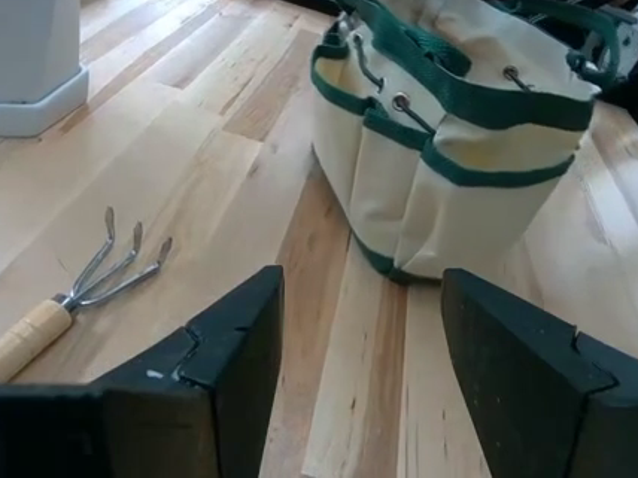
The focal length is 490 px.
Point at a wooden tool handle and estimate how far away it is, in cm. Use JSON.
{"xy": [5, 358], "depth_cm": 20.8}
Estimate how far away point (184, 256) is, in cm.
28.5
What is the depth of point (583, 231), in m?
0.414
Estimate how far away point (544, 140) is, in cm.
24.0
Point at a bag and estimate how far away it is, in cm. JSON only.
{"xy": [455, 107], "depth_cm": 22.6}
